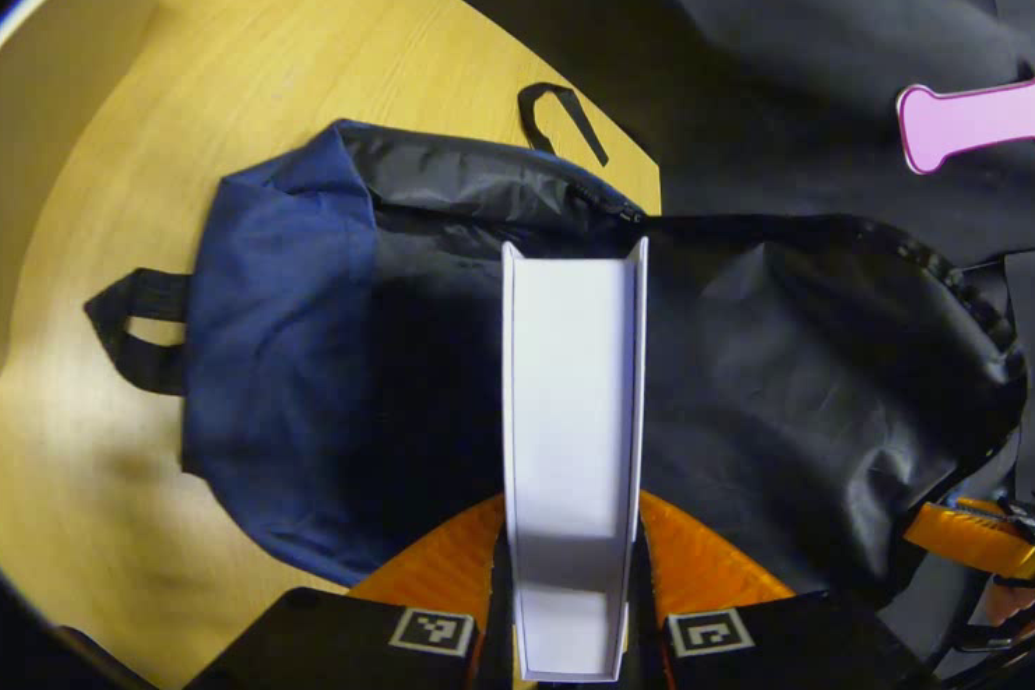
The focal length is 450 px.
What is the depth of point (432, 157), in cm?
23.7
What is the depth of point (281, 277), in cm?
19.2
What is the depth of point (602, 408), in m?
0.115
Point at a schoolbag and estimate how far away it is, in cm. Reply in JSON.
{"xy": [305, 351], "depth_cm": 20.3}
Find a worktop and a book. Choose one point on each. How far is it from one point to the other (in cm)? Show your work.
Worktop: pixel (291, 45), depth ≈ 20.0 cm
Book: pixel (573, 422), depth ≈ 11.4 cm
Difference across the image ≈ 30.7 cm
Depth difference = 20.0 - 11.4 = 8.6 cm
Distance = sqrt(difference across the image^2 + depth difference^2) = sqrt(30.7^2 + 8.6^2) = 31.9 cm
